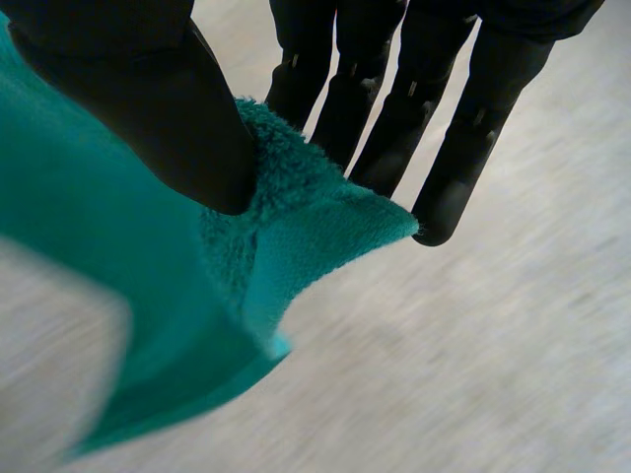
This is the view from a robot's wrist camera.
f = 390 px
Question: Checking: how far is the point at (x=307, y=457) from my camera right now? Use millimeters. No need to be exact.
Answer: 486 millimeters or so.

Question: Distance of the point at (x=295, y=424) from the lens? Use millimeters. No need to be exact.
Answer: Somewhere near 495 millimeters.

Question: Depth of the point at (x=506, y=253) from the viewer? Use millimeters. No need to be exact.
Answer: Roughly 567 millimeters from the viewpoint.

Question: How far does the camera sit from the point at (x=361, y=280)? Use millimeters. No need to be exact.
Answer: Approximately 546 millimeters.

